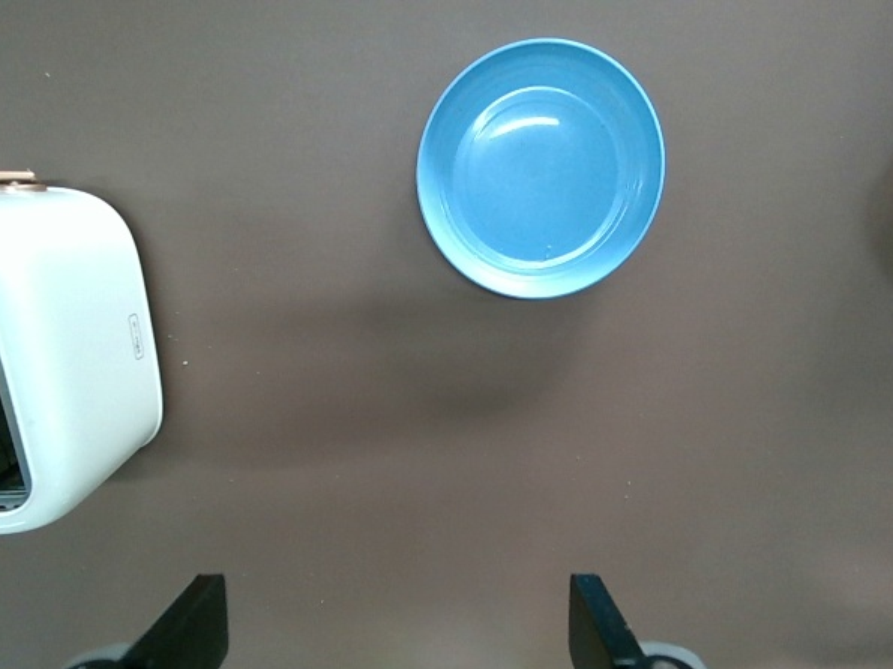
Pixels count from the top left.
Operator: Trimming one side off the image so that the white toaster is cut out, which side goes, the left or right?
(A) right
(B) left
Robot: (B)
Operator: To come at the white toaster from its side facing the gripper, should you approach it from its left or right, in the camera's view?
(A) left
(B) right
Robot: (B)
